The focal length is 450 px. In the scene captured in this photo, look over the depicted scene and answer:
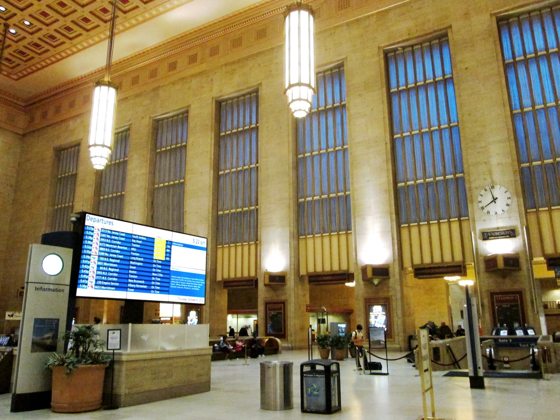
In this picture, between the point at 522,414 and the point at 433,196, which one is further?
the point at 433,196

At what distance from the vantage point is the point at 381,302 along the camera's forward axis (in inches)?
725

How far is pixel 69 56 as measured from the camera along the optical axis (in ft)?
88.6

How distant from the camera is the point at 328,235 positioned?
20328 mm

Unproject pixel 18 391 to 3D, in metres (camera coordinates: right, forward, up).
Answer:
(-4.18, 7.20, -2.89)

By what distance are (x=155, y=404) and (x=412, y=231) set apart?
13.5 metres

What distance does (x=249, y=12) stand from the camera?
2350 centimetres

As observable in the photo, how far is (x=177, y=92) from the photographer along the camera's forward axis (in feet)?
84.9

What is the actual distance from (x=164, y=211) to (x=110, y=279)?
56.6ft

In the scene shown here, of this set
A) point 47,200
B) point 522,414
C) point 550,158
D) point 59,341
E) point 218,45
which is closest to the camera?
point 522,414

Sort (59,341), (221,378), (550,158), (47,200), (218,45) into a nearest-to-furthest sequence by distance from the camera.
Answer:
1. (59,341)
2. (221,378)
3. (550,158)
4. (218,45)
5. (47,200)

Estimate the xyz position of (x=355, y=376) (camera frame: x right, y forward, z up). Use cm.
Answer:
(186, 1110, -410)

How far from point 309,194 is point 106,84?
1000 centimetres

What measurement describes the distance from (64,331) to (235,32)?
20.3 meters

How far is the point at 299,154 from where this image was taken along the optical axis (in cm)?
2181

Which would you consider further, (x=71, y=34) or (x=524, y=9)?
(x=71, y=34)

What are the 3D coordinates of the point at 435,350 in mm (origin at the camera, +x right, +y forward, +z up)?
(4321, 12477, -3891)

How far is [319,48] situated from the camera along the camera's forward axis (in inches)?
862

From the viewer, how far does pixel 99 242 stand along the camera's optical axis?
8133 mm

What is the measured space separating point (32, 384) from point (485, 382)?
8878mm

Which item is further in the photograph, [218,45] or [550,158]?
[218,45]

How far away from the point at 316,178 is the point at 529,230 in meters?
9.09

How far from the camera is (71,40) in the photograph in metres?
25.7
